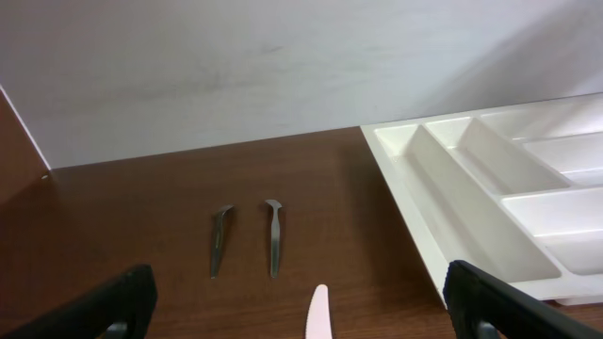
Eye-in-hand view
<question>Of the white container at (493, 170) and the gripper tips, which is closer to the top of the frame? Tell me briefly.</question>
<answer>The white container at (493, 170) is nearer the top of the frame than the gripper tips.</answer>
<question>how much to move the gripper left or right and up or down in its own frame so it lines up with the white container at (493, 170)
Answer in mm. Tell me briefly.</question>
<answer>Move 257 millimetres to the right and 109 millimetres down.</answer>
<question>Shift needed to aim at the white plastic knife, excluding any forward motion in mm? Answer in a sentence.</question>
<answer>15 millimetres to the right and 162 millimetres down should do it.</answer>
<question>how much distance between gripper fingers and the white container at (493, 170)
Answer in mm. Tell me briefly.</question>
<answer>Distance is 408 millimetres.</answer>
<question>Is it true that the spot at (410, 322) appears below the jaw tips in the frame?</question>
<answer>Yes.</answer>
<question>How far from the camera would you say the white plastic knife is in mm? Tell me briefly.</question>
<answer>Somewhere near 267 millimetres.</answer>
